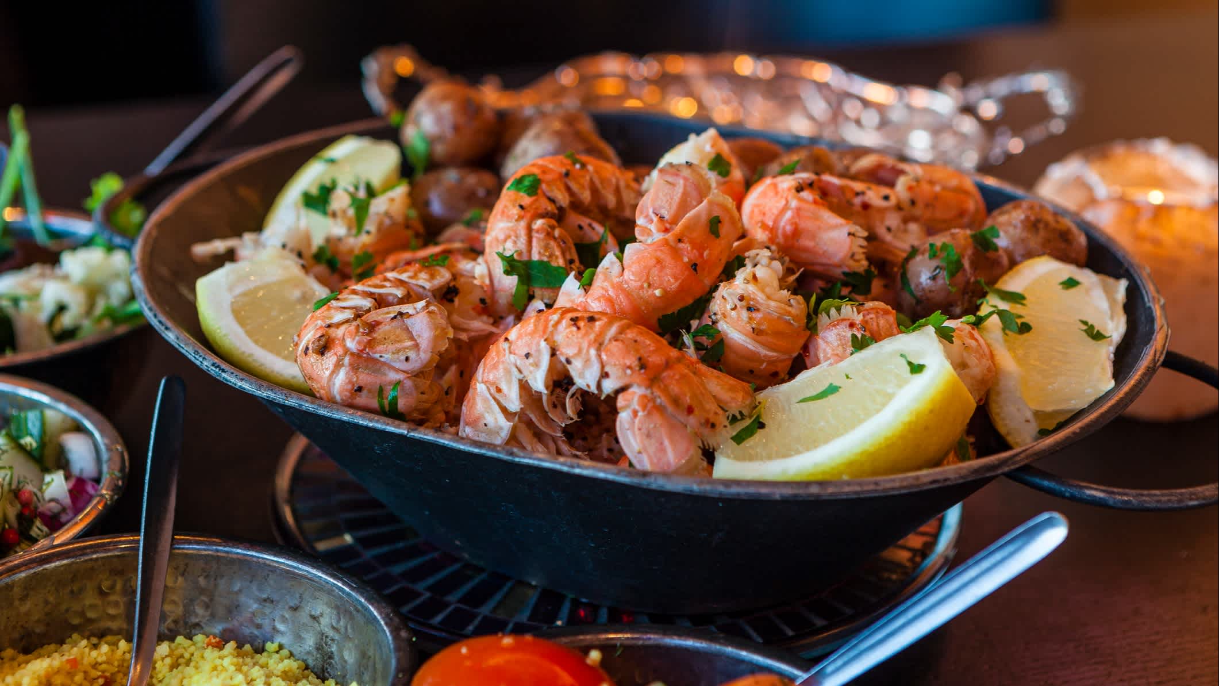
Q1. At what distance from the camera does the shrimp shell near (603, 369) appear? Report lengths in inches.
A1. That's 14.8 inches.

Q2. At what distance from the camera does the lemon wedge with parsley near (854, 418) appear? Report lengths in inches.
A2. That's 15.0 inches.

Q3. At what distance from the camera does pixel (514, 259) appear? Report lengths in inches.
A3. That's 17.2 inches.

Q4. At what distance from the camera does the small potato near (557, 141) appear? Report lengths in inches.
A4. That's 20.8 inches.

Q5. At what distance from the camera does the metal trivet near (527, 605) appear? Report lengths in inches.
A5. That's 17.4 inches.

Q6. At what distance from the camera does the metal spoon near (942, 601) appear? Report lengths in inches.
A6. That's 13.1 inches.

